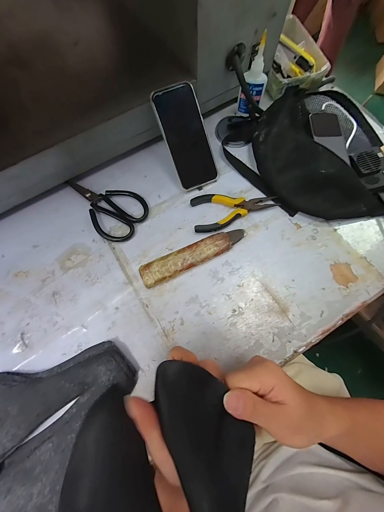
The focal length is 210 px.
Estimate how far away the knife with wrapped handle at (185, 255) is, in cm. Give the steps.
Edges: (141, 279), (245, 233)
Actual size across the view ≈ 19.4 cm
Size in the image = √((245 - 141)² + (279 - 233)²) = 114 px
Depth = focal length × actual size / size in the image = 210 × 19.4 / 114 = 35.7 cm
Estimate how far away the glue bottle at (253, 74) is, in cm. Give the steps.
Edges: (266, 30), (243, 115)
Actual size across the view ≈ 16.1 cm
Size in the image = √((266 - 243)² + (115 - 30)²) = 88 px
Depth = focal length × actual size / size in the image = 210 × 16.1 / 88 = 38.4 cm
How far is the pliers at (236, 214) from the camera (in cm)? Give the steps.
Edges: (190, 201), (279, 205)
Actual size across the view ≈ 16.3 cm
Size in the image = √((279 - 190)² + (205 - 201)²) = 89 px
Depth = focal length × actual size / size in the image = 210 × 16.3 / 89 = 38.5 cm
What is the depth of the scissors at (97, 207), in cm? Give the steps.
Edges: (67, 184), (144, 199)
Actual size across the view ≈ 14.5 cm
Size in the image = √((144 - 67)² + (199 - 184)²) = 78 px
Depth = focal length × actual size / size in the image = 210 × 14.5 / 78 = 39.0 cm
